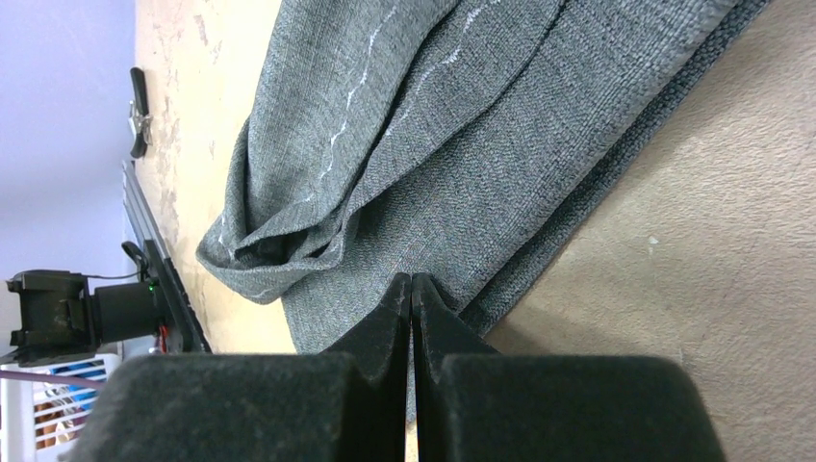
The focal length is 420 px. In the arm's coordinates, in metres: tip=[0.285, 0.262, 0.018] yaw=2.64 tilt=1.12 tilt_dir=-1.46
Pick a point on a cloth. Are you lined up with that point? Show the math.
Cloth: at (454, 117)
Where the gripper would land if it went straight down: (428, 278)
Offset right in the image: about 0.022 m
Offset up in the image: about 0.053 m
Image right, in the arm's axes = (cos(yaw), sin(yaw)) = (cos(2.64), sin(2.64)) = (-0.877, 0.481)
Image up, in the arm's axes = (-sin(yaw), cos(yaw)) = (-0.481, -0.877)
Move = offset right * image right + offset up * image up = 0.022 * (-0.877, 0.481) + 0.053 * (-0.481, -0.877) = (-0.045, -0.036) m
Goal = tip + move = (0.285, 0.262) + (-0.045, -0.036) = (0.240, 0.226) m
Distance to move = sqrt((-0.045)^2 + (-0.036)^2) = 0.058 m
Lined up (within 0.02 m)? 0.058 >= 0.02, so no
